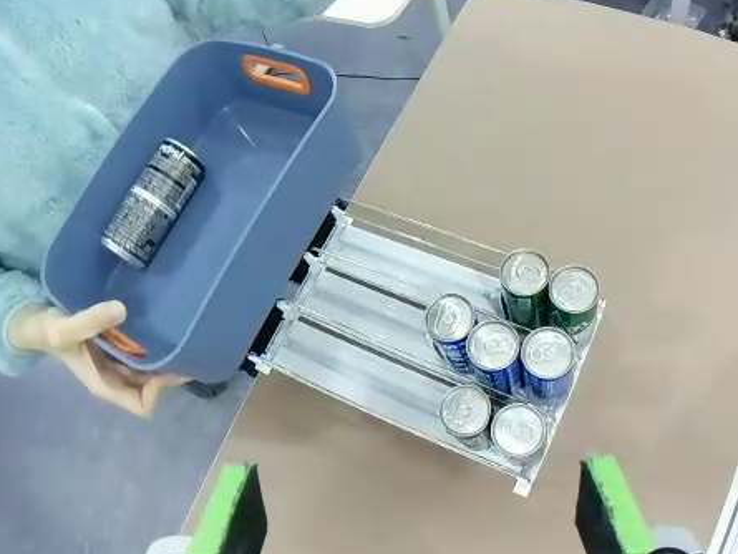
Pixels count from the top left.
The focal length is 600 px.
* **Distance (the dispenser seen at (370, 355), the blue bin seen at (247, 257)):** 276mm
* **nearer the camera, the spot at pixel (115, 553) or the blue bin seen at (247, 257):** The blue bin seen at (247, 257)
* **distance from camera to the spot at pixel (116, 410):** 1860mm
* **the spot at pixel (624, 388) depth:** 640mm
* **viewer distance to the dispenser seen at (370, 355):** 737mm
